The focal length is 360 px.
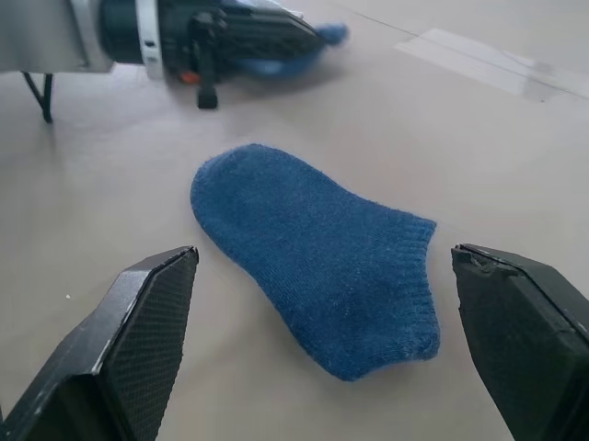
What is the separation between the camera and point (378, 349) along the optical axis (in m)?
0.135

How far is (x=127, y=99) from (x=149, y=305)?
0.284 metres

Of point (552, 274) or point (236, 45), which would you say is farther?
point (236, 45)

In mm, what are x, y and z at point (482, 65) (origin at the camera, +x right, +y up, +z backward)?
(156, 126, -288)

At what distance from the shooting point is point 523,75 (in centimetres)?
27.4

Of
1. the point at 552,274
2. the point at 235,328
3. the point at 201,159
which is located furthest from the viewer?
the point at 201,159

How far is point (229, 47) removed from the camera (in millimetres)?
265

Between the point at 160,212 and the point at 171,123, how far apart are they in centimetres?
9.2

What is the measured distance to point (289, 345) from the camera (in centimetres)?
15.0

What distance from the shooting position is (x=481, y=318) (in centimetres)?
8.3

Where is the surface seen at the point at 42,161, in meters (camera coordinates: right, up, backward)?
(-0.181, 0.044, -0.260)

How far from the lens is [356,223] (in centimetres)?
17.9

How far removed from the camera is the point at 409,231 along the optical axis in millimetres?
169

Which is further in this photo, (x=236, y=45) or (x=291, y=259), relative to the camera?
(x=236, y=45)

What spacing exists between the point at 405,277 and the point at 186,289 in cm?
9.7

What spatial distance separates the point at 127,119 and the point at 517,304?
0.291m

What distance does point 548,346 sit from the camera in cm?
6.2

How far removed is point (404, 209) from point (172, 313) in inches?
5.75

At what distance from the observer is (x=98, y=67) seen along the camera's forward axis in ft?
0.855

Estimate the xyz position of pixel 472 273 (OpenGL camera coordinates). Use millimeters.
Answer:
(45, -13, -89)

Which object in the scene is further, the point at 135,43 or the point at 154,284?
the point at 135,43

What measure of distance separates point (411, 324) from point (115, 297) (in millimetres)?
110

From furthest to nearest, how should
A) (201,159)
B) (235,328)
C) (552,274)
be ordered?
(201,159), (235,328), (552,274)
